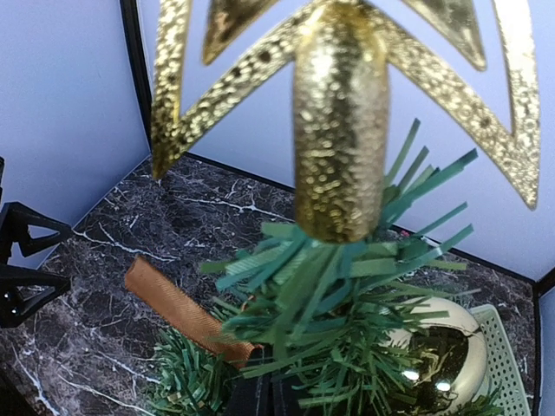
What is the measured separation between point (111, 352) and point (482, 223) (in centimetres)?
80.1

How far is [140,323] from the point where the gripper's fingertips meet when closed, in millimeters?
472

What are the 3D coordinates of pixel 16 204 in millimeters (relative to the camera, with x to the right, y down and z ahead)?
(-276, -4, 244)

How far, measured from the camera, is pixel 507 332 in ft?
1.52

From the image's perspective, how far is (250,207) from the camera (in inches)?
26.58

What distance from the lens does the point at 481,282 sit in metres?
0.55

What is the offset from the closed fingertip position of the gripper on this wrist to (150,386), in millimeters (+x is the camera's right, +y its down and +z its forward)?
(-195, 238, 307)

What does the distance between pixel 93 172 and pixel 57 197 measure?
0.12 metres

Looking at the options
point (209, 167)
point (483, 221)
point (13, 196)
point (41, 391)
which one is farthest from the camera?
point (209, 167)

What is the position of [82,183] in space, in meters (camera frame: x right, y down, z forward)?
(-0.471, -0.065, 0.647)

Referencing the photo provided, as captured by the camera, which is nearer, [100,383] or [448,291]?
[100,383]

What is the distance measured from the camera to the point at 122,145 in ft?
2.43

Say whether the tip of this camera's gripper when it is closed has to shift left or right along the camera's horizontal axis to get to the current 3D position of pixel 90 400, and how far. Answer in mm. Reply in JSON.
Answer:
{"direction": "left", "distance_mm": 301}

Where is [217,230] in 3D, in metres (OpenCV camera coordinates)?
(-0.111, 0.047, 0.626)

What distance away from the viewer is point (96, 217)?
63.2cm

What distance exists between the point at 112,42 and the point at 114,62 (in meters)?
0.05

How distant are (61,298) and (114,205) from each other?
0.26m

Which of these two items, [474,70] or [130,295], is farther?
[130,295]

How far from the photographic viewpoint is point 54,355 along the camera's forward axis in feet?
1.33

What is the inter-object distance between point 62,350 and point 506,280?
38.25 inches

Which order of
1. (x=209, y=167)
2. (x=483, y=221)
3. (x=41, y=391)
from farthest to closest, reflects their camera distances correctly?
(x=209, y=167), (x=483, y=221), (x=41, y=391)

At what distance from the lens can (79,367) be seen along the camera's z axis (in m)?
0.40

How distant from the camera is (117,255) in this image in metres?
0.57

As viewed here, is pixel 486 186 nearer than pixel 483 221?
Yes

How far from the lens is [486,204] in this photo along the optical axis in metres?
0.52

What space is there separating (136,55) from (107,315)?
1.996ft

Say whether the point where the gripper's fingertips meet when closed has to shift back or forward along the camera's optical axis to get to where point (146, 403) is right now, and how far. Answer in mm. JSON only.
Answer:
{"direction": "forward", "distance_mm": 286}
